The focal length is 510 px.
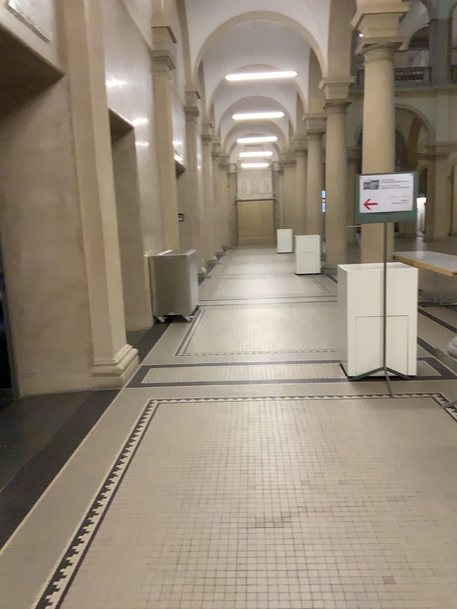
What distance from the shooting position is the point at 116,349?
494 cm

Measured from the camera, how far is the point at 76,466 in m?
3.16

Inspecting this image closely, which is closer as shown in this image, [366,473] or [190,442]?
[366,473]

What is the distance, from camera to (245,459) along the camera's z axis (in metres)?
3.16

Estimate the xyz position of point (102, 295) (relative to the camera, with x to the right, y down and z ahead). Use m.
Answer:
(-1.17, -0.07, 4.67)

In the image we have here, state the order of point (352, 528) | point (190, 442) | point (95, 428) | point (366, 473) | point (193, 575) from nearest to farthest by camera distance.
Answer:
point (193, 575) → point (352, 528) → point (366, 473) → point (190, 442) → point (95, 428)

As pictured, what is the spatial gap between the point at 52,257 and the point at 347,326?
2.68 meters

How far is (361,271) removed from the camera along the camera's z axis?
4.48 metres

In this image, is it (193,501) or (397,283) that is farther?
(397,283)

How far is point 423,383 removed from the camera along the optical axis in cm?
444

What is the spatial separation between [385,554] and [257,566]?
1.88 feet

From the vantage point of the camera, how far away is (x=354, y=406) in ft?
13.0

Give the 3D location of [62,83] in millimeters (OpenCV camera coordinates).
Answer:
(-1409, -1847, 4270)

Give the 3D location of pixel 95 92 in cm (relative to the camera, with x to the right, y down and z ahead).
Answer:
(-116, -182, 440)

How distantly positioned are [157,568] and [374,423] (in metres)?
1.96

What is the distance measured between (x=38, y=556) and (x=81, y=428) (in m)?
1.43

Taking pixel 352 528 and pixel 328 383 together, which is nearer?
pixel 352 528

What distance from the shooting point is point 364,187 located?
13.8 ft

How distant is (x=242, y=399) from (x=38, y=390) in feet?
6.07

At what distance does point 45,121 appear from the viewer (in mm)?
4262

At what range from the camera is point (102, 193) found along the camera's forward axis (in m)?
4.48

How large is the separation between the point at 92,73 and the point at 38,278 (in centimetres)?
183

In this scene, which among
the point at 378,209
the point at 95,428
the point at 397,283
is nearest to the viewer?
the point at 95,428
